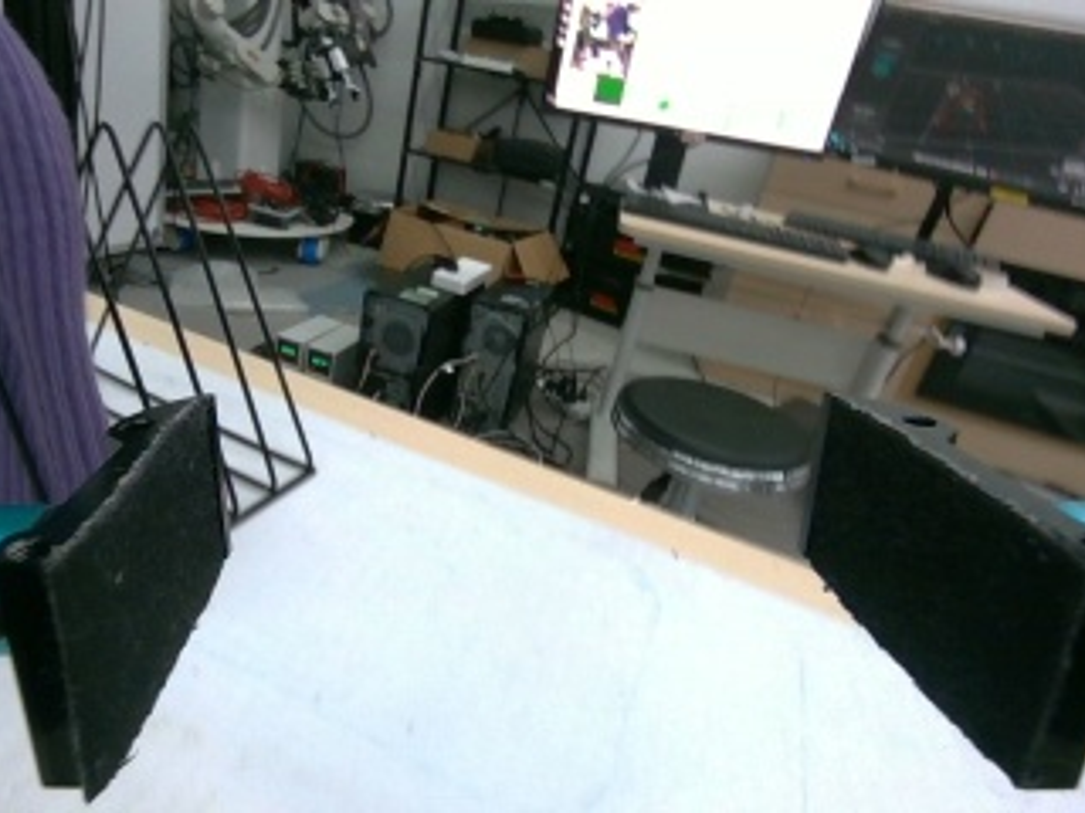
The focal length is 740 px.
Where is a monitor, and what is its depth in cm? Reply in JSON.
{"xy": [730, 69], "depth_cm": 153.3}
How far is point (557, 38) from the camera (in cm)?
160.4
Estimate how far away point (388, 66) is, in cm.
325.3
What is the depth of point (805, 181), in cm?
225.2
